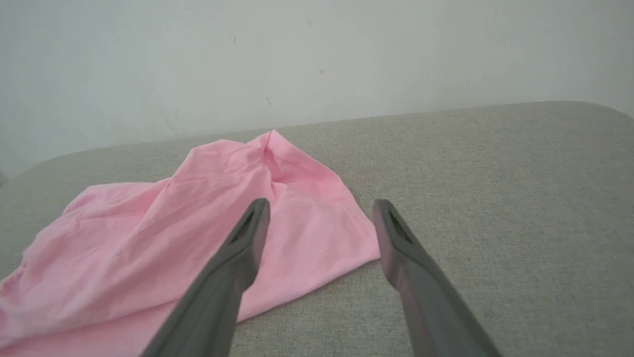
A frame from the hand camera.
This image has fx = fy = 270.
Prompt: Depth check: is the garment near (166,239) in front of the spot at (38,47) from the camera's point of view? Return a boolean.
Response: true

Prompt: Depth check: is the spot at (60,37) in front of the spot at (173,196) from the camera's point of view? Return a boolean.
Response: false

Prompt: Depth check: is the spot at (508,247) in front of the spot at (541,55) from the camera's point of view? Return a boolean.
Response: true

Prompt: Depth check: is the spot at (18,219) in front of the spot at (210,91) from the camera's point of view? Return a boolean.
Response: true

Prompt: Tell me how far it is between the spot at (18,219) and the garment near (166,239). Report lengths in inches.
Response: 12.9 inches

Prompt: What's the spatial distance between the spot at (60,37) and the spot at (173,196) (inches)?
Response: 24.3 inches

